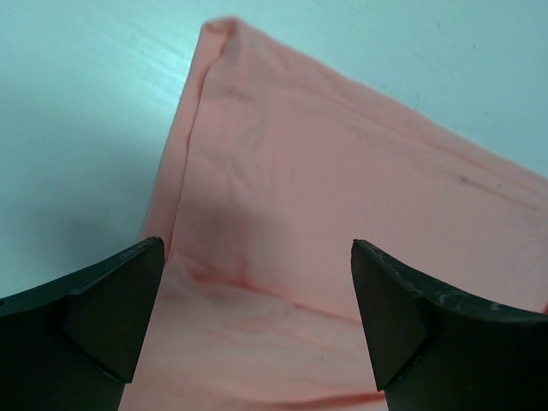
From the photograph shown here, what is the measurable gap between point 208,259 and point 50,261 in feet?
0.320

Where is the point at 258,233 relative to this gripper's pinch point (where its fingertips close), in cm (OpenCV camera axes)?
(-0.1, 0.1, 9.2)

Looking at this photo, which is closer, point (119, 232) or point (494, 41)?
point (119, 232)

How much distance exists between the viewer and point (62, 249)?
20.7 cm

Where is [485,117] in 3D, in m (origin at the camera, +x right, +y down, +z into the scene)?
(0.181, -0.076, 0.276)

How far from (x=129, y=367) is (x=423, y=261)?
25.3 centimetres

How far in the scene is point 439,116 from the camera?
263 mm

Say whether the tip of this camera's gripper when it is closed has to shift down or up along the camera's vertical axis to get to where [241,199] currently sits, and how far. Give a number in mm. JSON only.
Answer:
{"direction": "up", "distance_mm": 23}

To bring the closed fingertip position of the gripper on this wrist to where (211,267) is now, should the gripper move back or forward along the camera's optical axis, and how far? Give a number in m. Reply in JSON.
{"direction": "forward", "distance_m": 0.088}

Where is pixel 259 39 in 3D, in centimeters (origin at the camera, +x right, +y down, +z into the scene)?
(-0.5, -10.7, 21.2)

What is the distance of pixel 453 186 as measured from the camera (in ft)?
0.924

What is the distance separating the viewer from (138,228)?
21.7 centimetres

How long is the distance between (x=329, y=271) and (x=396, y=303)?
0.564 ft

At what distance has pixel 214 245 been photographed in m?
0.234

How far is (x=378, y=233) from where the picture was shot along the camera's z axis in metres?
0.271

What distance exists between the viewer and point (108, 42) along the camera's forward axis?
18.9cm

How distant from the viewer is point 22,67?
0.594 ft

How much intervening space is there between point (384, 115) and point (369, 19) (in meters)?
0.066

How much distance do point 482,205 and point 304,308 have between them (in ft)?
0.602

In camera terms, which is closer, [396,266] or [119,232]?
[396,266]

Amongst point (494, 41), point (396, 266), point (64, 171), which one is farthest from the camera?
point (494, 41)

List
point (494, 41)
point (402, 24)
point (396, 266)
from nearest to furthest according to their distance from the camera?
point (396, 266)
point (402, 24)
point (494, 41)

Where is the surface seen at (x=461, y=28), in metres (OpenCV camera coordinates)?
(0.147, -0.136, 0.251)

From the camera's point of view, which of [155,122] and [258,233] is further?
[258,233]

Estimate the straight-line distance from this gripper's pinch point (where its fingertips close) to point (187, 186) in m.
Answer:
0.090

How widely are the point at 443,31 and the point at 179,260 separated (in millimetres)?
254

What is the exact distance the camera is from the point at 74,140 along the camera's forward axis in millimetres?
196
